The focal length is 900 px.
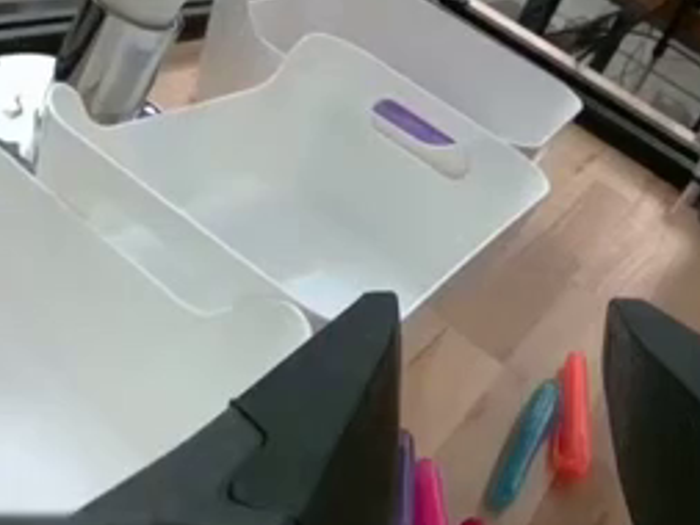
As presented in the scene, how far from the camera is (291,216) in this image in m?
0.442

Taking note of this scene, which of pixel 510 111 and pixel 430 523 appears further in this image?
pixel 510 111

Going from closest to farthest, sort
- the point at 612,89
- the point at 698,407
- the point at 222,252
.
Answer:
the point at 698,407 → the point at 222,252 → the point at 612,89

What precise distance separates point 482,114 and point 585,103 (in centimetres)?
23.6

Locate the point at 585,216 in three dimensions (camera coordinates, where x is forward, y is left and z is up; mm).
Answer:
(598, -161, 31)

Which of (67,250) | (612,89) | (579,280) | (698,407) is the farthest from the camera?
(612,89)

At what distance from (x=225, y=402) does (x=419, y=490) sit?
9.0 cm

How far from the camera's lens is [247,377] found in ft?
0.872

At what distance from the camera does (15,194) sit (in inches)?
11.78

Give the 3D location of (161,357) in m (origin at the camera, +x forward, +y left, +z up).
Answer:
(0.283, 0.056, -0.028)

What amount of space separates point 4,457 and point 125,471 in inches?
1.38

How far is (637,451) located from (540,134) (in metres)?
0.460

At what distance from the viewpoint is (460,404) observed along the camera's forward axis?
15.06 inches

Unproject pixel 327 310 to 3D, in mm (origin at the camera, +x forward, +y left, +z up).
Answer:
(394, 8, -20)

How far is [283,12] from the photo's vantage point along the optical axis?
1.791 ft

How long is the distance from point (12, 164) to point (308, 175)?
0.178 metres

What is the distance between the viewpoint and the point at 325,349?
8.8 cm

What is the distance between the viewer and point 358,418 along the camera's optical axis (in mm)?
75

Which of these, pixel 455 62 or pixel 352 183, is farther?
pixel 455 62

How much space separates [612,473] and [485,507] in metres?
0.077

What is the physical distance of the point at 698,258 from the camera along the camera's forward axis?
2.024 ft

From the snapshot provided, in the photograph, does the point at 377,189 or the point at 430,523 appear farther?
the point at 377,189

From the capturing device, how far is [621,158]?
28.43 inches
